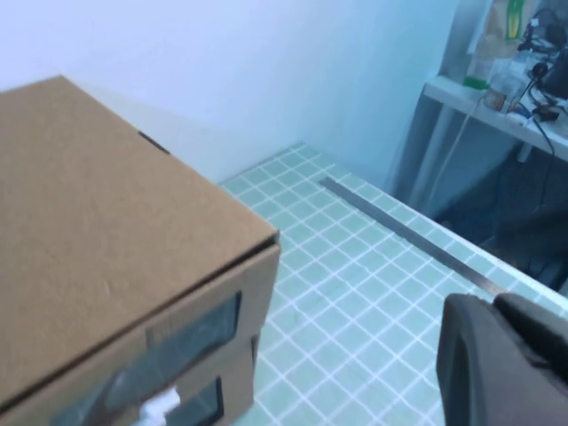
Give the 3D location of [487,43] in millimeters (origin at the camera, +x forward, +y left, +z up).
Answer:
(1214, -462, 390)

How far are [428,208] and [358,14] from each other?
780 millimetres

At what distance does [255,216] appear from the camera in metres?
0.47

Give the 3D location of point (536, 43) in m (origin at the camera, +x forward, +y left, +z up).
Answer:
(1.253, -0.589, 0.403)

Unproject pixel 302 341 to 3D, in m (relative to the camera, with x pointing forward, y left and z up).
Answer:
(0.731, -0.030, -0.167)

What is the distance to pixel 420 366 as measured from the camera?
28.28 inches

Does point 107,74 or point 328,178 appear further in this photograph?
point 328,178

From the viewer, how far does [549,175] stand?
2.04 m

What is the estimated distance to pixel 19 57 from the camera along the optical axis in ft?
1.98

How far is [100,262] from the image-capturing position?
0.41 meters

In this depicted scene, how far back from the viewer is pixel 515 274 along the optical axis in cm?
85.7

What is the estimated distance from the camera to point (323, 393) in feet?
2.21

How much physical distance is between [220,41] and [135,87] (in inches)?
5.85

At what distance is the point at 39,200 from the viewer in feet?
1.47

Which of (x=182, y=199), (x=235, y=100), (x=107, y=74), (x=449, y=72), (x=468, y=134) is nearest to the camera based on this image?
(x=182, y=199)

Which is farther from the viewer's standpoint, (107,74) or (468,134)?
(468,134)

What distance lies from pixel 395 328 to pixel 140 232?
45.0 cm

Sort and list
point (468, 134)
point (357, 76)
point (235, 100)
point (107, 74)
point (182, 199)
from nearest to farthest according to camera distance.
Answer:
point (182, 199) < point (107, 74) < point (235, 100) < point (357, 76) < point (468, 134)

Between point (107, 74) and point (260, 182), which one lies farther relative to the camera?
point (260, 182)

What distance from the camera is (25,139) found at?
1.681ft

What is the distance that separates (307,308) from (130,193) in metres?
0.38

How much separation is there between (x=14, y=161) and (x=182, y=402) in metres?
0.27

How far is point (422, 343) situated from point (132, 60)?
0.54m
